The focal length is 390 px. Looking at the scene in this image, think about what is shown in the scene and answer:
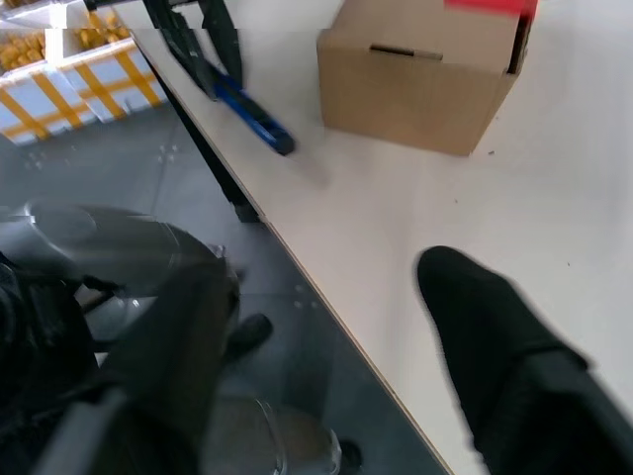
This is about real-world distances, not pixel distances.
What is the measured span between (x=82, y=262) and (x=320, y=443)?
12.39 inches

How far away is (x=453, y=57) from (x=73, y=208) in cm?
36.3

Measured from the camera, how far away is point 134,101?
48.86 inches

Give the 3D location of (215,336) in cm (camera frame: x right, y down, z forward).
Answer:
(-2.0, 2.3, 8.4)

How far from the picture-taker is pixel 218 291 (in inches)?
3.55

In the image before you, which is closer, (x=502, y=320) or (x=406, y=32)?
(x=502, y=320)

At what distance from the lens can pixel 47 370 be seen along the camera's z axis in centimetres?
27.0

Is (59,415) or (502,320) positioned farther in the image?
(59,415)

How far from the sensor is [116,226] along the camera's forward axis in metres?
0.400

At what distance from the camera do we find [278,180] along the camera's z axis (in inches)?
9.39

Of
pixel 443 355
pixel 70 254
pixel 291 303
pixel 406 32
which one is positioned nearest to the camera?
pixel 443 355

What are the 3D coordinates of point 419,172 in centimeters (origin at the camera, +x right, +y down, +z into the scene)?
(6.6, -3.3, 23.0)

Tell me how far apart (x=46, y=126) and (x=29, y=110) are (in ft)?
0.226

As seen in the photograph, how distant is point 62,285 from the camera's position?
0.325 m

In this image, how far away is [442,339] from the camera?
0.295 feet

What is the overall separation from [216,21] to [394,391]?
0.241 metres

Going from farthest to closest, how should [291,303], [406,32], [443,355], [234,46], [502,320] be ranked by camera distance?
1. [291,303]
2. [234,46]
3. [406,32]
4. [443,355]
5. [502,320]

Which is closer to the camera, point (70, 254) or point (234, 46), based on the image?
point (234, 46)

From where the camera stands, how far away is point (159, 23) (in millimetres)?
236

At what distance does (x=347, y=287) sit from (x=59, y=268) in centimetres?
28.7

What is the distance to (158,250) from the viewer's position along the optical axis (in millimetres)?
441

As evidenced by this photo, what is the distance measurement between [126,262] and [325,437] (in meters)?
0.301

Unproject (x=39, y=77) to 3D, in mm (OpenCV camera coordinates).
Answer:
(-770, -429, 1117)
